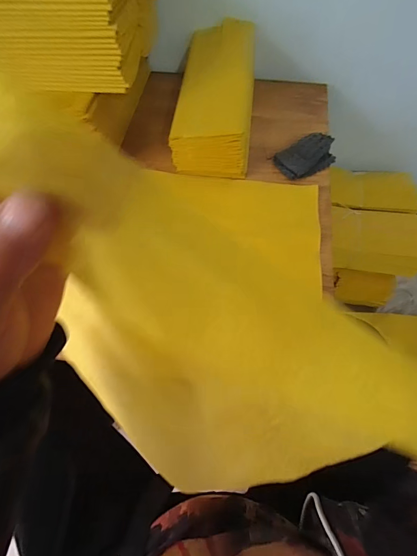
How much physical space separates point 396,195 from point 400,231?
0.130 m

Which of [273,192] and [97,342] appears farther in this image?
[273,192]

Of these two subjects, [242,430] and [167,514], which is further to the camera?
[242,430]

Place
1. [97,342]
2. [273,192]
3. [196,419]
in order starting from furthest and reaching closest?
[273,192] → [196,419] → [97,342]

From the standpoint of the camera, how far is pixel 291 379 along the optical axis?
50.1cm

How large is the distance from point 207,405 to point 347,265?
19.39 inches

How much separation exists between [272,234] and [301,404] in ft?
0.891

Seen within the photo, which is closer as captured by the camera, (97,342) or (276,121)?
(97,342)

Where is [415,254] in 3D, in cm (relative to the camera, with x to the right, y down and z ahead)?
(47.4, -5.3, 72.9)

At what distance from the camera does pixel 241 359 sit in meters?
0.515

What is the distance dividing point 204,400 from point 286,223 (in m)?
0.316

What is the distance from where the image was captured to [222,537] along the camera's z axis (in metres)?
0.268

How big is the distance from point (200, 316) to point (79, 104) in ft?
1.288

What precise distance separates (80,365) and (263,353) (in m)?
0.277

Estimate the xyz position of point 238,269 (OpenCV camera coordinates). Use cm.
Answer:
(4.9, -1.4, 52.5)

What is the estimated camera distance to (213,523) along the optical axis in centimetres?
30.0

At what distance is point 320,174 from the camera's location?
0.572 m

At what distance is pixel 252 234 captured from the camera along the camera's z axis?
53.1 cm

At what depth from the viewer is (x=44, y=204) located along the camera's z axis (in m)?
0.100

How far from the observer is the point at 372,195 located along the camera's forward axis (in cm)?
82.2

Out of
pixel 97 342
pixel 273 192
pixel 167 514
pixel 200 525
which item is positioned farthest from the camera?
pixel 273 192

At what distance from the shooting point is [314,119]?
2.155 feet

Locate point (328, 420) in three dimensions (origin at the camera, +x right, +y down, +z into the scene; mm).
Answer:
(178, 211, 472)
